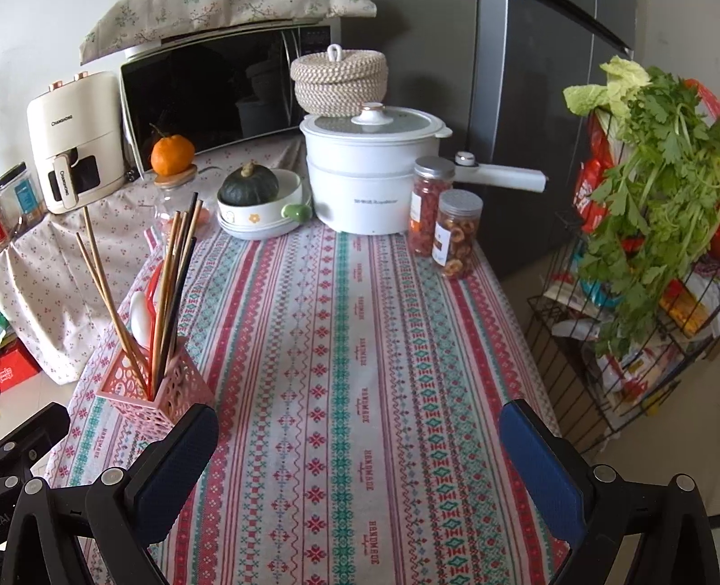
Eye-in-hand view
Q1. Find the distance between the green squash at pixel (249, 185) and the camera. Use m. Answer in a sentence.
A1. The camera is 0.506m from the green squash at pixel (249, 185).

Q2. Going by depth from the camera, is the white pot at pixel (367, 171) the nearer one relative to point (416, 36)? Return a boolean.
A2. True

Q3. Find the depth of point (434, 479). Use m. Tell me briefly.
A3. Approximately 0.272m.

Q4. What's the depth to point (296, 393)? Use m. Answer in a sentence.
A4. That's 0.345m.

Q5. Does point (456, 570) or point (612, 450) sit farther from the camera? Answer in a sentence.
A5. I think point (612, 450).

